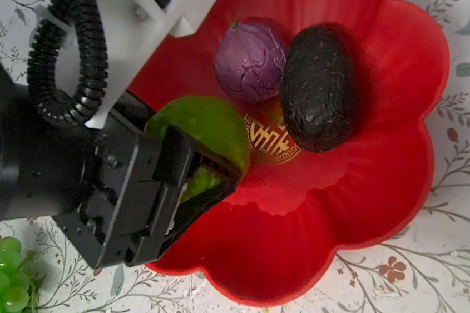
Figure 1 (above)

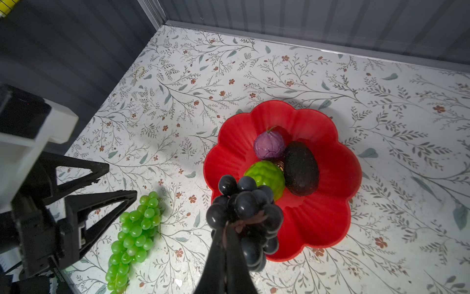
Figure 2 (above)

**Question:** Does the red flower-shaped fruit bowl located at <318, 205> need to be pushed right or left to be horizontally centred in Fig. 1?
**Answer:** Left

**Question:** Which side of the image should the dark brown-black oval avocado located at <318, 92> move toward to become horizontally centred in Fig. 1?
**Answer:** Left

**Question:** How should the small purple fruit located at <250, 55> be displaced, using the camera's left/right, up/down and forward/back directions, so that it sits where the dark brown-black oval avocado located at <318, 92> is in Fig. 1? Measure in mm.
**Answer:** 45mm right, 30mm down, 31mm back

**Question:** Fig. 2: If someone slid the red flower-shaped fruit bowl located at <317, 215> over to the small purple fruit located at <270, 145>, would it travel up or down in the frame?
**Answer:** Up

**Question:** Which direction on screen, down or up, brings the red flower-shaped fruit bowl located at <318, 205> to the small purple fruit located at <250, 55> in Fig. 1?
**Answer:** Up

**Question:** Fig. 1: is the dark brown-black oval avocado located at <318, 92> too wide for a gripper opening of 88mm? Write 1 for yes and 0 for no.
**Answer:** 0

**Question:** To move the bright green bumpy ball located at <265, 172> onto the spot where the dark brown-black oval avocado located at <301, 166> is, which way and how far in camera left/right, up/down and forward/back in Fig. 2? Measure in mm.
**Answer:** 59mm right, 7mm up, 2mm forward

